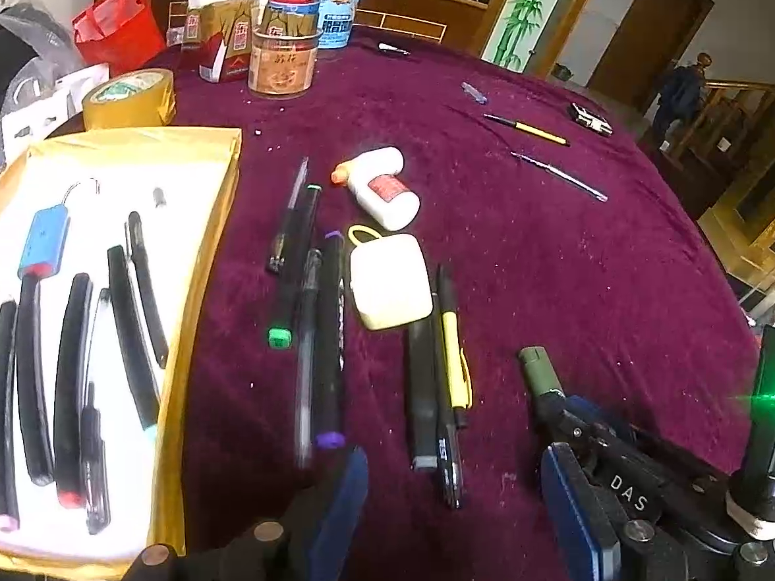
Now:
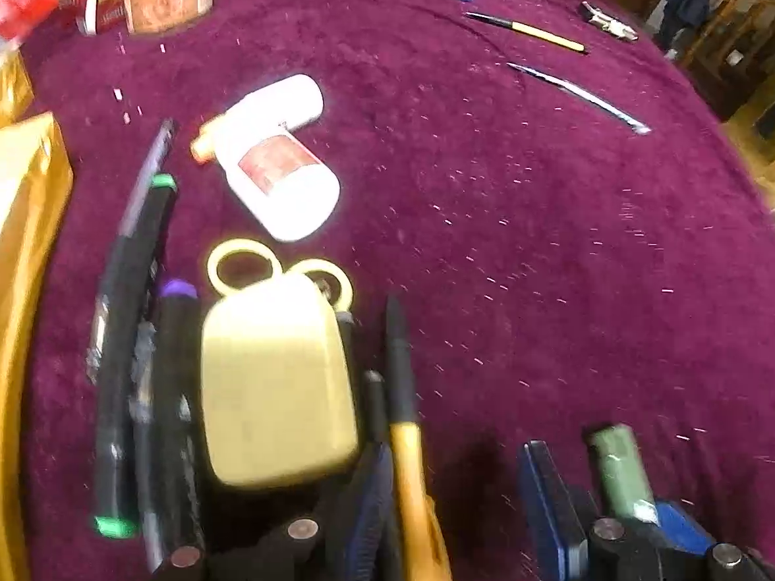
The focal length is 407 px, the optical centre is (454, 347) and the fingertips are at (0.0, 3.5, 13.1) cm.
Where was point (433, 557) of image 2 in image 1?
[462, 378]
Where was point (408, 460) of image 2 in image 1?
[451, 330]
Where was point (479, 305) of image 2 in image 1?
[489, 275]
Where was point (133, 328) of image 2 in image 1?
[305, 249]
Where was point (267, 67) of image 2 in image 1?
[360, 138]
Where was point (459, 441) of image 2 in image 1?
[477, 336]
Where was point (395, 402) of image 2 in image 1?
[445, 304]
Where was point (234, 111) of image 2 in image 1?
[358, 158]
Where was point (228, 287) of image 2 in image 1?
[359, 242]
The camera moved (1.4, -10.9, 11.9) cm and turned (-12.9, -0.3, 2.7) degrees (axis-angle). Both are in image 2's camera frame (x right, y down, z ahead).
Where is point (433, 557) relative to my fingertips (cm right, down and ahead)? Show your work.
Match in image 1: (462, 378)
Lens distortion: too large to triangulate
Depth by eye ≈ 12.2 cm
Right of the camera ≈ -0.7 cm
Down from the camera ≈ 7.0 cm
Offset = (right, down, depth) - fingertips = (-0.7, 7.0, 12.2) - (0.0, 3.5, 13.1) = (-0.7, 3.5, -0.9) cm
If I closed now, would that point be between the fingertips? no
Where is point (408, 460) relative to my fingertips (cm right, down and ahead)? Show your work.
Match in image 1: (451, 330)
Lens distortion: small
With the camera's turn undone = (451, 330) rotated by (12.9, 0.3, -2.7) degrees = (450, 236)
Shift in y = 236 - 460 = -224 px
Pixels from centre = 236 - 347 = -111 px
Depth = (focal length × move down - pixels from centre × move ahead) / shift = (407 × (-10.9) - (-111) × 11.9) / (-224) = (-4436.3 - (-1320.9)) / (-224) = -3115.4 / (-224) = 13.9 cm
Right of the camera = (x - centre x) × depth / focal length = (408 - 454) × 13.9 / 407 = -1.6 cm
Down from the camera = (y - centre y) × depth / focal length = (460 - 347) × 13.9 / 407 = 3.9 cm
Offset = (right, down, depth) - fingertips = (-1.6, 3.9, 13.9) - (0.0, 3.5, 13.1) = (-1.6, 0.4, 0.8) cm
If I closed now, would that point be between the fingertips? maybe
